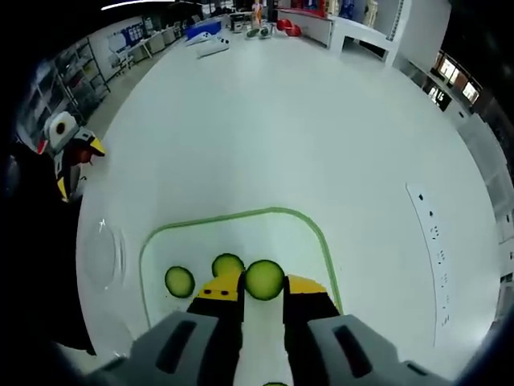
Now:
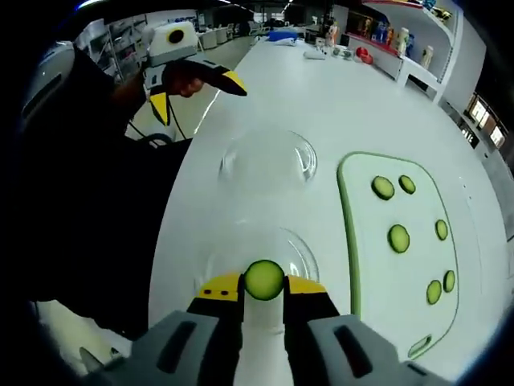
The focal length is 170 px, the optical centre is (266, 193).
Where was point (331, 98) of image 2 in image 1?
[180, 125]
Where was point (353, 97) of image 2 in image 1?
[219, 105]
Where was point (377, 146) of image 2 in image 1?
[205, 201]
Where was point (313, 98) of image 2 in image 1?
[157, 137]
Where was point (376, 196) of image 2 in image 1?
[172, 295]
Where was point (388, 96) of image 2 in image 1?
[296, 74]
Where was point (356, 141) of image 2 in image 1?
[175, 204]
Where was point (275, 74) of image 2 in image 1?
[145, 105]
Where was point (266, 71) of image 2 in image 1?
[141, 102]
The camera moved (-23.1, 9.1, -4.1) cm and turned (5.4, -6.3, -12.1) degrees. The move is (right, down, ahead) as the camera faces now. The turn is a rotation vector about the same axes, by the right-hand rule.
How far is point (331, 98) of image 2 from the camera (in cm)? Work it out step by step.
In image 1: (180, 125)
Lens distortion: too large to triangulate
Depth by eye ~ 30.6 cm
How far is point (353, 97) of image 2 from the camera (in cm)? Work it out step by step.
In image 1: (219, 105)
Lens distortion: too large to triangulate
Depth by eye ~ 32.1 cm
